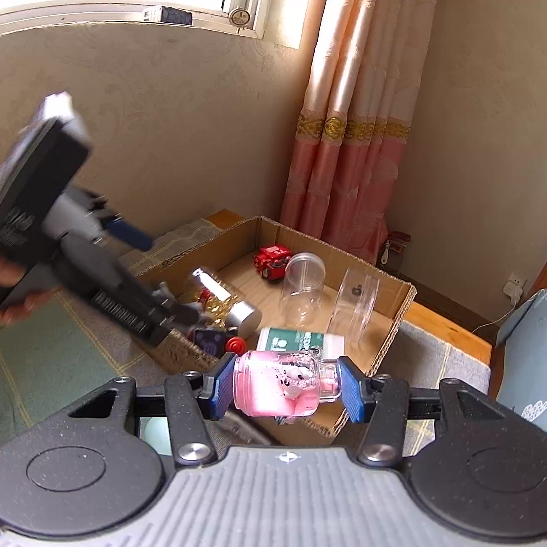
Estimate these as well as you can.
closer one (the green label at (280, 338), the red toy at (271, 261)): The green label.
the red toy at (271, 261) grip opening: 5 centimetres.
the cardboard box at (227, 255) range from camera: 43 centimetres.
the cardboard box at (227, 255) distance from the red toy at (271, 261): 6 centimetres.
